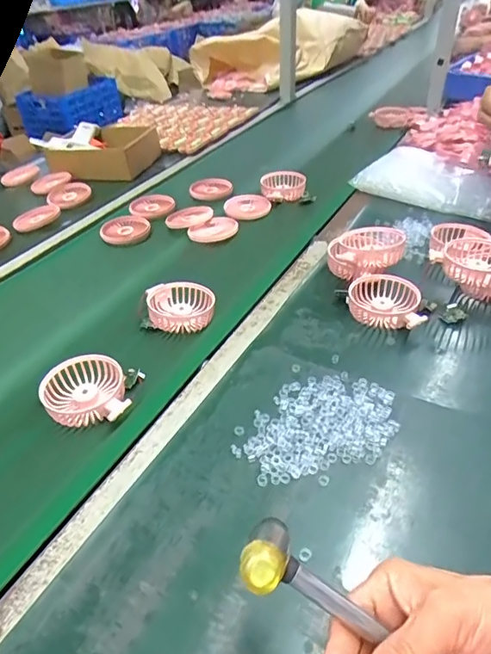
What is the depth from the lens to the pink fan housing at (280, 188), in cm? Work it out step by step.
Edge pixels: (260, 186), (306, 186)
Real size parallel to the image plane ≈ 9.1 cm
Apparent size = 306 - 260 = 46 px
Focal length ≈ 480 px
Distance from the camera = focal length * real size / apparent size = 480 * 9.1 / 46 = 95.0 cm
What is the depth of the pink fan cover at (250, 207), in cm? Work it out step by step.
Edge pixels: (223, 207), (271, 207)
Real size parallel to the image plane ≈ 9.1 cm
Apparent size = 271 - 223 = 48 px
Distance from the camera = focal length * real size / apparent size = 480 * 9.1 / 48 = 91.0 cm
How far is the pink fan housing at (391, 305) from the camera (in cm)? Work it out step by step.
Edge pixels: (346, 301), (421, 301)
Real size parallel to the image plane ≈ 9.9 cm
Apparent size = 421 - 346 = 75 px
Distance from the camera = focal length * real size / apparent size = 480 * 9.9 / 75 = 63.4 cm
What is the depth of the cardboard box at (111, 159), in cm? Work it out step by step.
Edge pixels: (43, 152), (161, 152)
Real size parallel to the image plane ≈ 26.4 cm
Apparent size = 161 - 43 = 118 px
Distance from the camera = focal length * real size / apparent size = 480 * 26.4 / 118 = 107.4 cm
